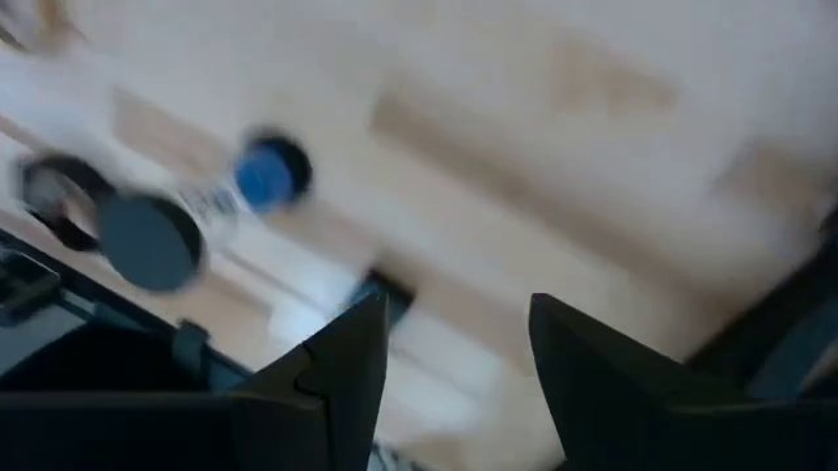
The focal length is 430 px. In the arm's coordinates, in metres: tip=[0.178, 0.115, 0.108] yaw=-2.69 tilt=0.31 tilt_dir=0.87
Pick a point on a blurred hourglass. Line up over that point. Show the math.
Blurred hourglass: pixel (198, 216)
Spot straight below the gripper: (508, 167)
Offset right in the picture ≈ -0.114 m
Offset up in the picture ≈ -0.005 m
Picture right, in the arm's axes = (cos(yaw), sin(yaw)) = (cos(-2.69), sin(-2.69)) = (-0.900, -0.436)
Picture up, in the arm's axes = (-sin(yaw), cos(yaw)) = (0.436, -0.900)
Move = offset right * picture right + offset up * picture up = -0.114 * (-0.900, -0.436) + (-0.005) * (0.436, -0.900) = (0.100, 0.054) m
Target = tip + move = (0.178, 0.115) + (0.100, 0.054) = (0.278, 0.169) m
Length of the move = sqrt(0.100^2 + 0.054^2) = 0.114 m
Lined up before the move (within 0.02 m)? 0.114 >= 0.02, so no
